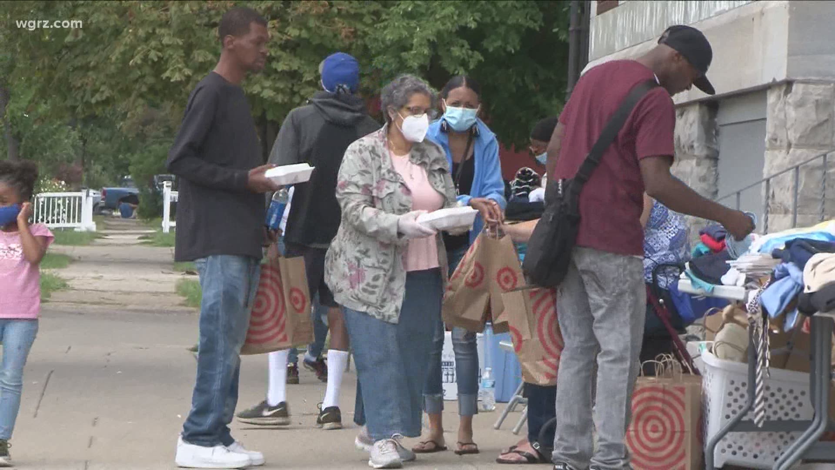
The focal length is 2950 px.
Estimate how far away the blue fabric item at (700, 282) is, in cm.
1233.6
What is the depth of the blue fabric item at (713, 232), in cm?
1351.6
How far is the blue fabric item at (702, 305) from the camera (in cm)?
1355.5
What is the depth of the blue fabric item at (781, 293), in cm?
1131.2
